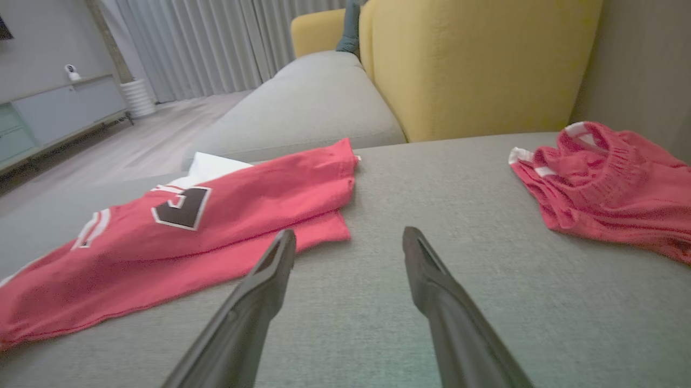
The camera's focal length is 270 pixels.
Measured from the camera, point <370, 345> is 16.4 cm away.
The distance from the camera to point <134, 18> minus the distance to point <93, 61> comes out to 45.6 cm.
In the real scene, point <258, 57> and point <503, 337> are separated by 398.2 cm, point to point.
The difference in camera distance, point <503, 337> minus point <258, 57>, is -317.3 cm.
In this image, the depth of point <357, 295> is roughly 19.1 cm.
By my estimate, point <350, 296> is 19.1 cm from the camera.
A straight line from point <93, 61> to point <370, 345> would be 385.2 cm long.
